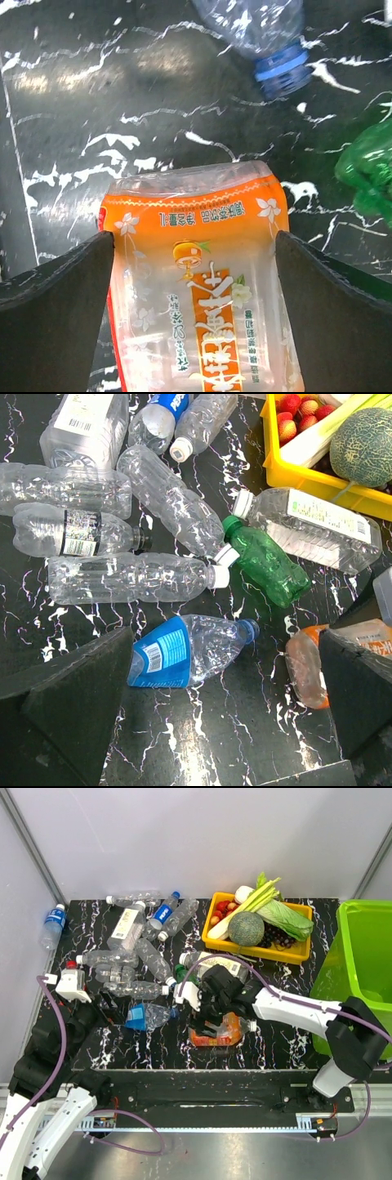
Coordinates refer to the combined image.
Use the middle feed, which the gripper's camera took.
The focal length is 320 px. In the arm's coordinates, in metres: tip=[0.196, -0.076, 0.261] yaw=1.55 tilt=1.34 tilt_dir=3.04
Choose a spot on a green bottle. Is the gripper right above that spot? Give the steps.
Green bottle: pixel (271, 567)
Spot straight below the gripper: (158, 703)
Gap right in the image: about 0.128 m
Gap up in the image: about 0.177 m
Image right, in the arm's axes = (cos(yaw), sin(yaw)) = (cos(1.55), sin(1.55)) = (0.021, 1.000)
Image up, in the arm's axes = (-sin(yaw), cos(yaw)) = (-1.000, 0.021)
Move = gap right * image right + gap up * image up = 0.128 * (0.021, 1.000) + 0.177 * (-1.000, 0.021) = (-0.174, 0.132) m
Goal = tip + move = (0.196, -0.076) + (-0.174, 0.132) = (0.022, 0.056) m
Distance to move = sqrt((-0.174)^2 + 0.132^2) = 0.218 m
Lined up (within 0.02 m)? 0.218 >= 0.02, so no
